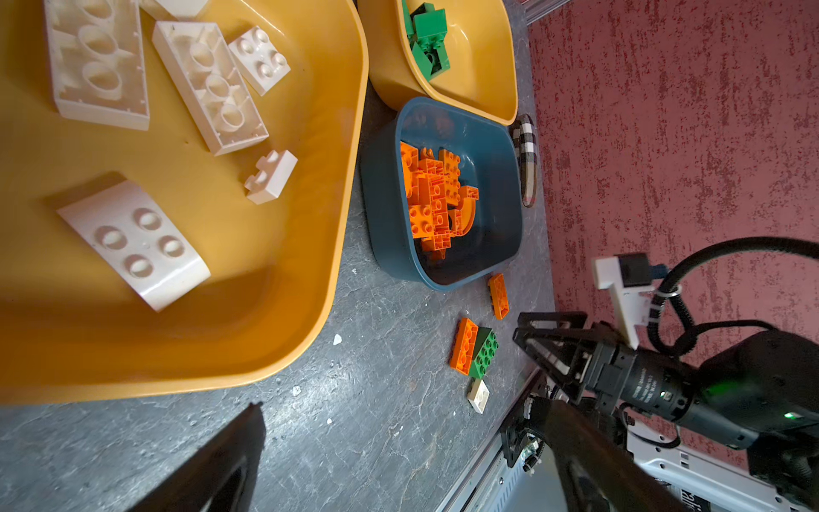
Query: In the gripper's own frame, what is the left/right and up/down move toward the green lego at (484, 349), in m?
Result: Right: 0.112 metres, then down: 0.208 metres
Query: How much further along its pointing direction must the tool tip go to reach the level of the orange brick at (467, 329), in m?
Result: Around 0.240 metres
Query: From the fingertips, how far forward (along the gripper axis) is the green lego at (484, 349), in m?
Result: Around 0.243 metres
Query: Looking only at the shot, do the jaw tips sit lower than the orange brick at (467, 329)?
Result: Yes
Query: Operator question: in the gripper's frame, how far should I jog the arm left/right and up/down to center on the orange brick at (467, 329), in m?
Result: Right: 0.083 metres, then down: 0.172 metres
